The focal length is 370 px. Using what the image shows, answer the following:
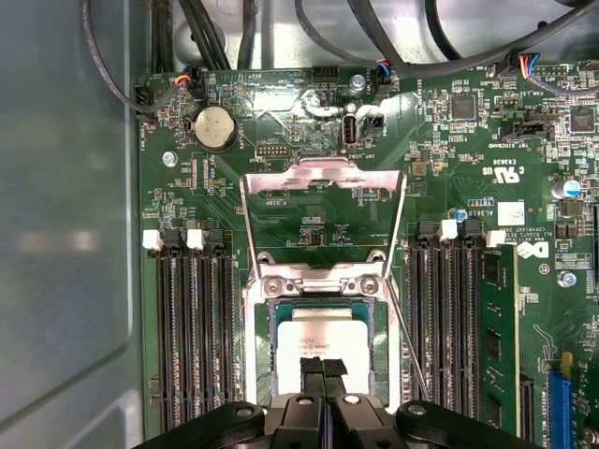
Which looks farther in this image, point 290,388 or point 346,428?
point 290,388

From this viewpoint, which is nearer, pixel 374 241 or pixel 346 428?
pixel 346 428

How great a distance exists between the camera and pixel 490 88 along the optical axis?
18.2 cm

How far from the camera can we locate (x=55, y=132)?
0.425 ft

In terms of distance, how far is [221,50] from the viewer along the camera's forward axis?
19.7cm

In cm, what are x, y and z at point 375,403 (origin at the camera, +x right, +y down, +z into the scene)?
(2.3, 5.3, 11.1)

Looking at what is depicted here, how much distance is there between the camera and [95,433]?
0.155 m

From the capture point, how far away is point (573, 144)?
18.0 cm

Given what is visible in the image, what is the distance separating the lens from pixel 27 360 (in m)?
0.114

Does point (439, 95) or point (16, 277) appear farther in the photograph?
point (439, 95)

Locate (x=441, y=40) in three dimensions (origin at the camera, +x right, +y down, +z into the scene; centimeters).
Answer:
(7.2, -9.5, 18.5)

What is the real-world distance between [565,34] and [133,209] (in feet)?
0.791

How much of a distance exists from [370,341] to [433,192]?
0.080 meters

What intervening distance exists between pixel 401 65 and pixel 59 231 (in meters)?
0.154

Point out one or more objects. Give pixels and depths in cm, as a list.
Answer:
- cover (318, 174): 17.5 cm
- chip (323, 335): 17.4 cm
- socket (273, 356): 18.0 cm

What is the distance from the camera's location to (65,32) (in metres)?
0.136

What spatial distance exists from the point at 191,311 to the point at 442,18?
201 mm

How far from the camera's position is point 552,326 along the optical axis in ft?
0.591
